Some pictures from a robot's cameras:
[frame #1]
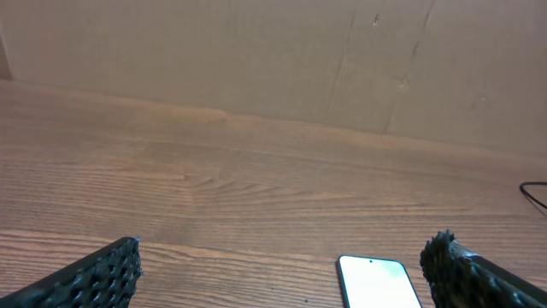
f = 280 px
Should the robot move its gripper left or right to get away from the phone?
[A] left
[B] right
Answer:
A
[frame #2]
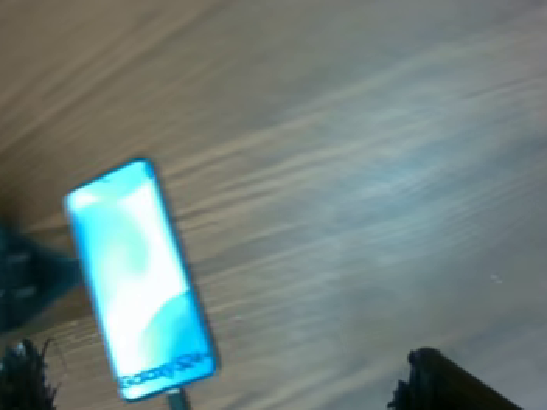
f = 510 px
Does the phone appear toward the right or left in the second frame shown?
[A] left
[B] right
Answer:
A
